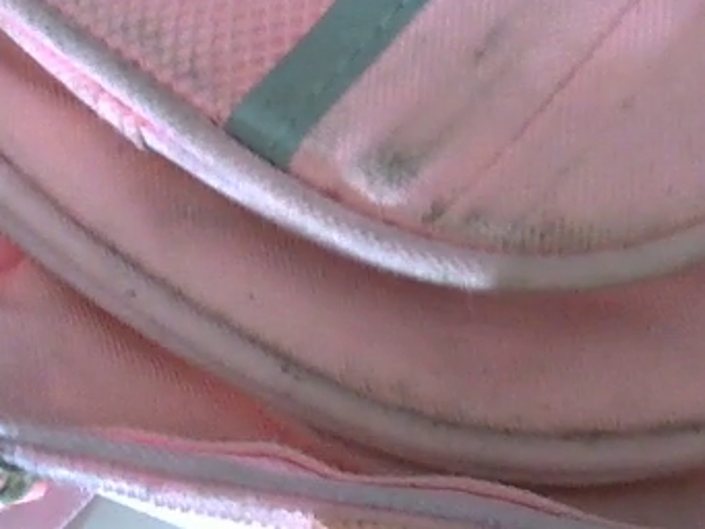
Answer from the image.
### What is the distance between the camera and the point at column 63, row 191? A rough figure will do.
11 centimeters.

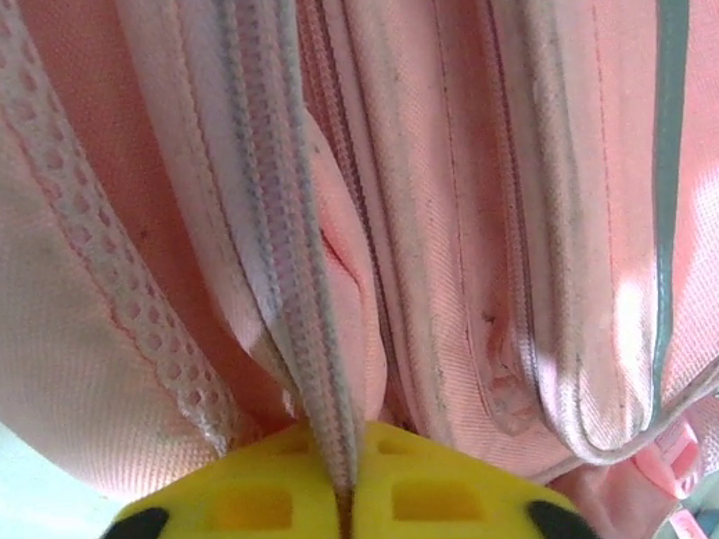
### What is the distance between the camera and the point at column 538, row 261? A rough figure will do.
11 centimeters.

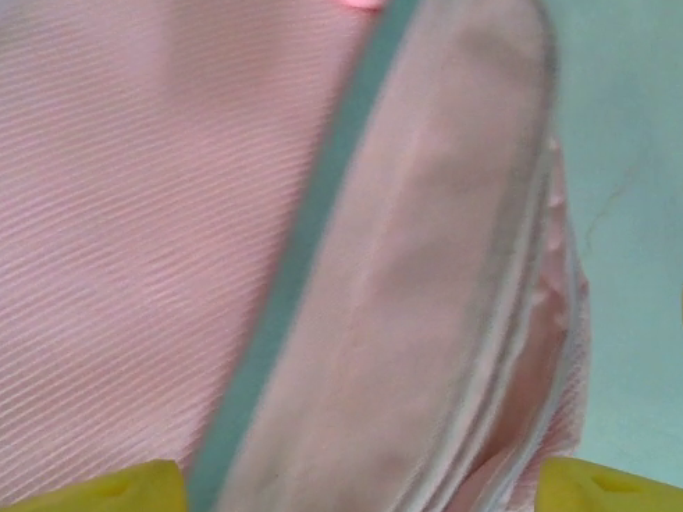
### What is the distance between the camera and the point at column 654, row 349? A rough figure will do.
36 centimeters.

